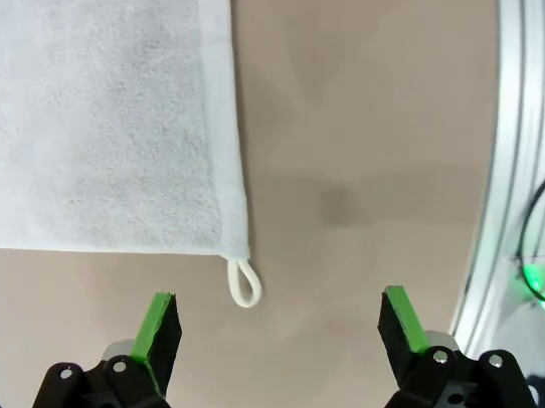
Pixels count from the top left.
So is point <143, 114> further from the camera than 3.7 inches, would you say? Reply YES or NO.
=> YES.
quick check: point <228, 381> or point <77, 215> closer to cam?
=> Point <77, 215>.
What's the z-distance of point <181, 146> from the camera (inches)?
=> About 8.0 inches.
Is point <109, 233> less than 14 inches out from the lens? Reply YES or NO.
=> YES.
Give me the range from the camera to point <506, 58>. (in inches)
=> About 11.0 inches.
